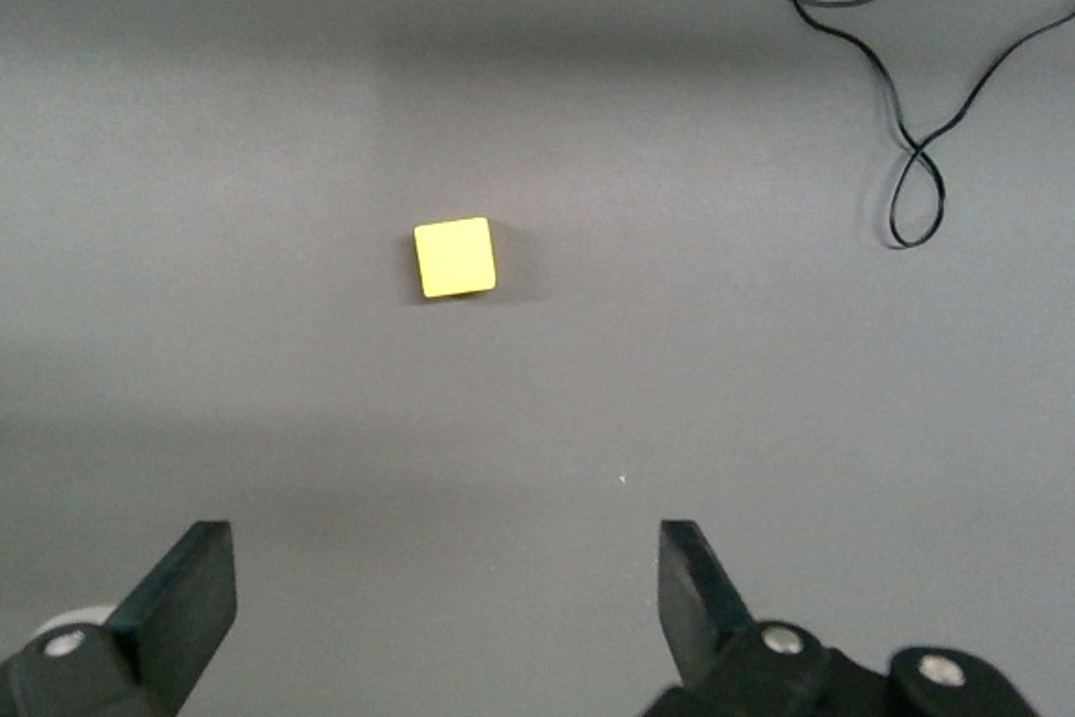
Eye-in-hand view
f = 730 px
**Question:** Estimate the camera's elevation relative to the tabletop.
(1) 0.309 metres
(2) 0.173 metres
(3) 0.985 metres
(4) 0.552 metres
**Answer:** (4) 0.552 metres

